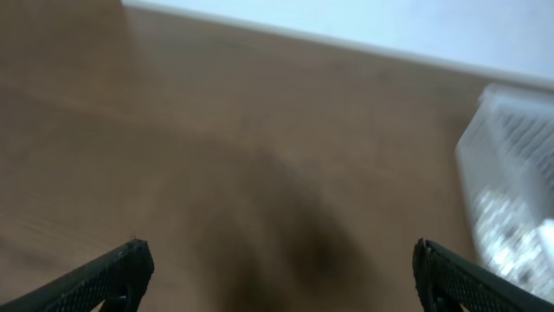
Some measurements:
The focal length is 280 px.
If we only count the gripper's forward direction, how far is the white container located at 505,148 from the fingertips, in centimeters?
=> 19.2 centimeters
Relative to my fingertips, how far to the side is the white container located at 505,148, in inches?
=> Right by 9.2 inches
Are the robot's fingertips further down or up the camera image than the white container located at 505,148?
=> Down
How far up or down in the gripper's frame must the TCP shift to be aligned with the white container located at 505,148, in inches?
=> Down by 1.9 inches
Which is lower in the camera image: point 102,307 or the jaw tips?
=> Point 102,307
